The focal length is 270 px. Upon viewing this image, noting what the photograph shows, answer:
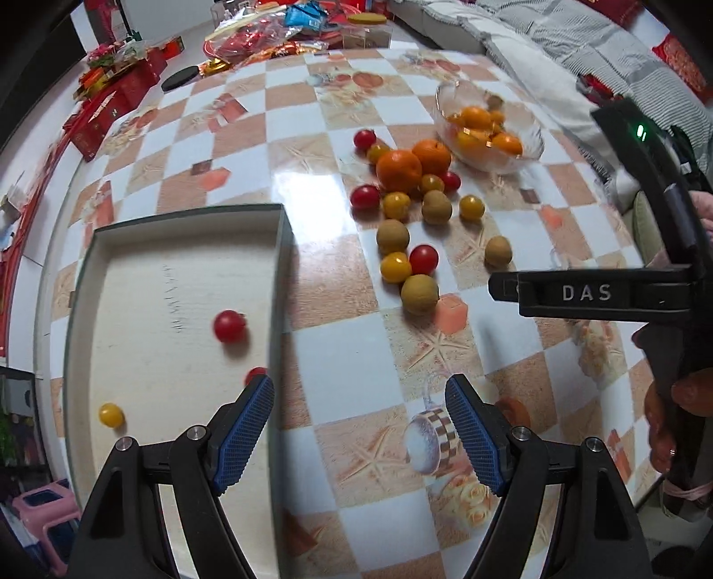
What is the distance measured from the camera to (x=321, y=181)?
0.226 metres

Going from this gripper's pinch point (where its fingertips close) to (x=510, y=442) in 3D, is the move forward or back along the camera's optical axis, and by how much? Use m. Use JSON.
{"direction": "back", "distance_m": 0.062}

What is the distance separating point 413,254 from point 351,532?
0.209 m

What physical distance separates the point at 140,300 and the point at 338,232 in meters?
0.183

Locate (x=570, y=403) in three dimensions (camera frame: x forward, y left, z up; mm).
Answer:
(178, -186, -87)

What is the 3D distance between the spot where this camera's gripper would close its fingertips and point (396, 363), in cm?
6.0

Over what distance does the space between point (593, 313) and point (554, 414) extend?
14.3 cm

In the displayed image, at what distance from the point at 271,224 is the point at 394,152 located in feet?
0.373

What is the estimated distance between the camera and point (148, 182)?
0.738ft

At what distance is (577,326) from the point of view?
0.198m

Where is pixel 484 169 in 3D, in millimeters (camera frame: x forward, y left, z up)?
(224, -121, 131)

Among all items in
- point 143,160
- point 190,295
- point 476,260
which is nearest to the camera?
point 190,295

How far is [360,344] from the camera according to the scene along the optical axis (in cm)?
18.7

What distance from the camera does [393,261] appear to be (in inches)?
7.35

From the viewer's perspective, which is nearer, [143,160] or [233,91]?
[143,160]

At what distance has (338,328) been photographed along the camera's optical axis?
0.190 meters

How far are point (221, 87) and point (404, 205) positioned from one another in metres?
0.360

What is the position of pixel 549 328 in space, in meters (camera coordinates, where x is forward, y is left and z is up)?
(0.196, -0.164, -0.021)

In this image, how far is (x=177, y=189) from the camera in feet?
0.727

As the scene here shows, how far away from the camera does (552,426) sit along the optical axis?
0.172 metres

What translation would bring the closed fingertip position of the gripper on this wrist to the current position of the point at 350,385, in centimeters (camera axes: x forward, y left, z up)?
(4.8, 0.6, -2.0)

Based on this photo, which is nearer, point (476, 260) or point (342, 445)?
point (342, 445)

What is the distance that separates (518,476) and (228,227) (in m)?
0.230

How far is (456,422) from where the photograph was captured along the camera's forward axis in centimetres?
10.1

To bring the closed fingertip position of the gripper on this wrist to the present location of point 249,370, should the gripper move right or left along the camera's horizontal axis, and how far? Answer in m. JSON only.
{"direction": "left", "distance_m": 0.070}

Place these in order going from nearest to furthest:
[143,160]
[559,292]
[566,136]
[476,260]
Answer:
[559,292], [476,260], [143,160], [566,136]
